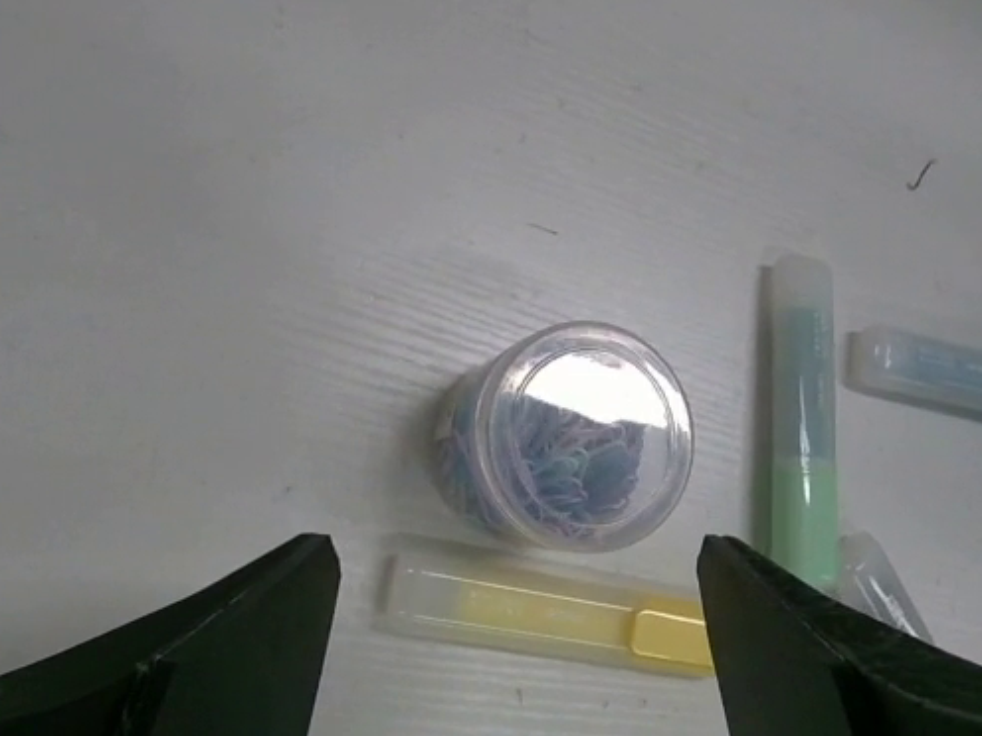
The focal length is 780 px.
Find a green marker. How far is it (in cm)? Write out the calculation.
Position in the image: (802, 305)
Endpoints: (773, 423), (834, 423)
Size in pixels = 834 - 773 = 61 px
Real size ≈ 2.1 cm
Depth = focal length * real size / size in pixels = 780 * 2.1 / 61 = 26.9 cm
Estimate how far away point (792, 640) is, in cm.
9.4
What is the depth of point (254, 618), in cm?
10.9
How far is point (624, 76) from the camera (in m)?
0.265
